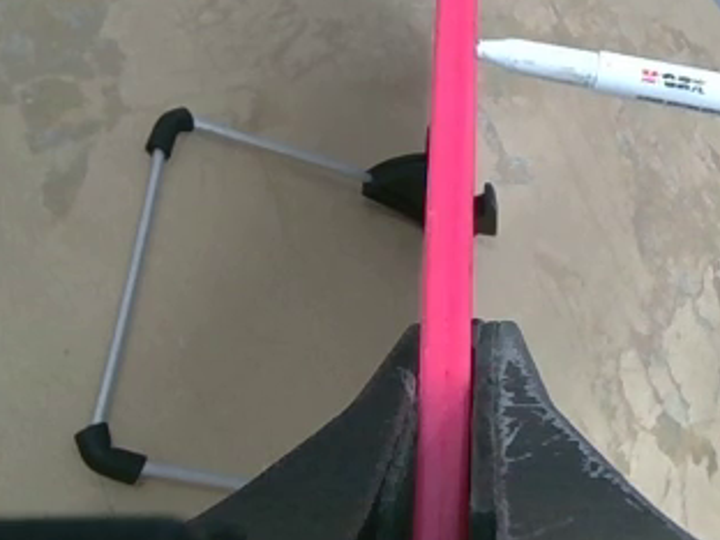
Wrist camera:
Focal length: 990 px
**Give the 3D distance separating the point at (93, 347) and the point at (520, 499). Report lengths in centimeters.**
32 cm

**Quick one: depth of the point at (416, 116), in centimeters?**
53 cm

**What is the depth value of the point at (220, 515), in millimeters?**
84 mm

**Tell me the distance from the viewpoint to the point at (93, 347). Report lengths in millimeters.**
382 mm

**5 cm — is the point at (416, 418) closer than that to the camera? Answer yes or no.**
no

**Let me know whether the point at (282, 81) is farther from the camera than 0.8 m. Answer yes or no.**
no

